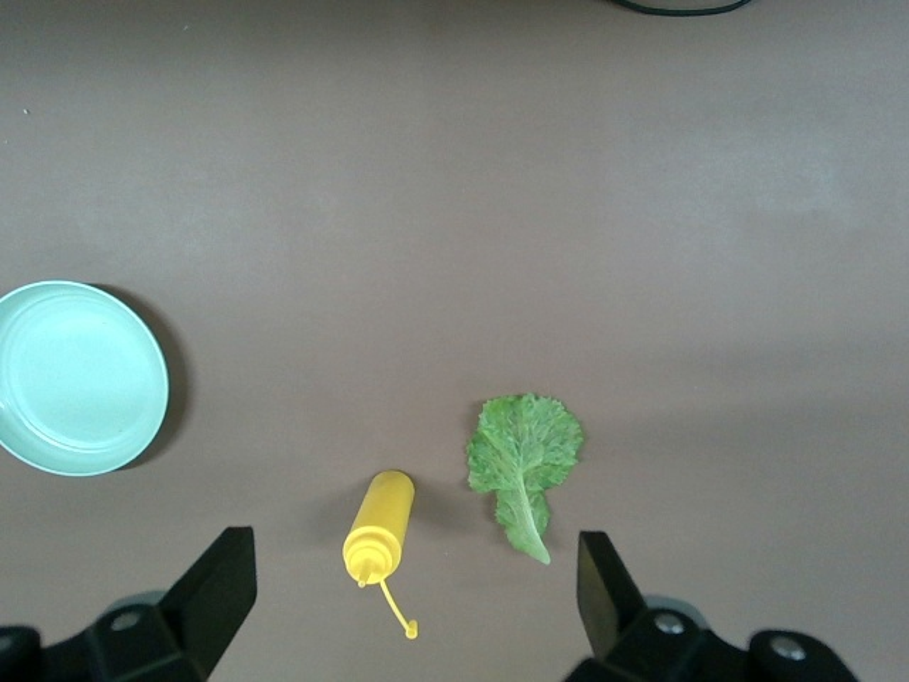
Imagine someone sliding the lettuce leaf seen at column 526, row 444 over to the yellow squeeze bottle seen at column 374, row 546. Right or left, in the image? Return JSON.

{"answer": "left"}

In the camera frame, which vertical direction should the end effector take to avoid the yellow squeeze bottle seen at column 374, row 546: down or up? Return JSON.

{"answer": "up"}

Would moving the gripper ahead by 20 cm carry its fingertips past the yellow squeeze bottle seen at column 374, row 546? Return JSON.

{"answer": false}

